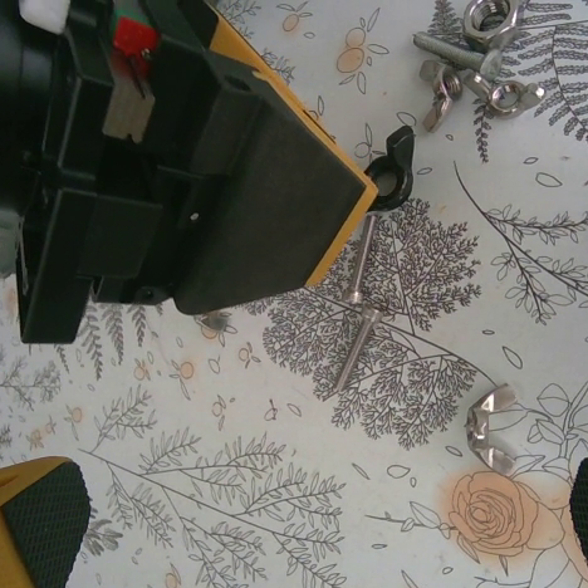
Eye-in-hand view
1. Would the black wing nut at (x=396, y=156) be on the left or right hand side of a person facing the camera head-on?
left
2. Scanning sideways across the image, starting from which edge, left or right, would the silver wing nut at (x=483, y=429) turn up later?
left
